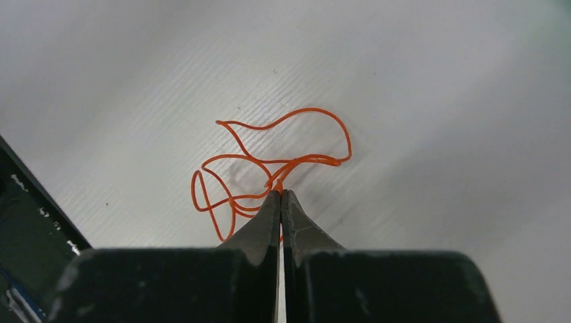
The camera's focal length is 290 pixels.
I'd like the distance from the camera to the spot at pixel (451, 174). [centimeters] Approximately 16.8cm.
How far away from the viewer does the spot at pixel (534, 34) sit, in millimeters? It's about 157mm away.
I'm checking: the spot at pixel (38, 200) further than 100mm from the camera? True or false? True
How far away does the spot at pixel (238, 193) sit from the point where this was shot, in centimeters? 19.2cm, roughly.
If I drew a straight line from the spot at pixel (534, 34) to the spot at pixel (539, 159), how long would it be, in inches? About 2.7in.
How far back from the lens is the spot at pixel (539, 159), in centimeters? The spot at pixel (539, 159) sits about 15.9cm away.
